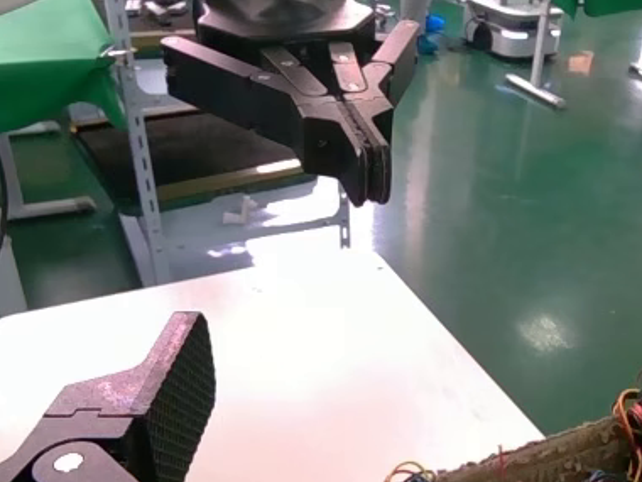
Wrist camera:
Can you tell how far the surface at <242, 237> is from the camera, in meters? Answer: It's about 2.034 meters away.
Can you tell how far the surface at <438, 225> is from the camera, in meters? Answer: It's about 2.630 meters away.
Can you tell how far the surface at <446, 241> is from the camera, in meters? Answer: It's about 2.528 meters away.
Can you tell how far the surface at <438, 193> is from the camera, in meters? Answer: It's about 2.853 meters away.
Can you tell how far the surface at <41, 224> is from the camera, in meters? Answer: It's about 2.515 meters away.
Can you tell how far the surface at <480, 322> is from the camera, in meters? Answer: It's about 2.102 meters away.
